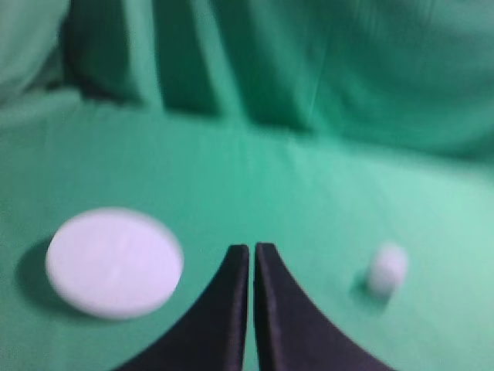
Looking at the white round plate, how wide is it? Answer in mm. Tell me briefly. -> Approximately 114mm.
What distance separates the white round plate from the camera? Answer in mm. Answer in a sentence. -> It's 329mm away.
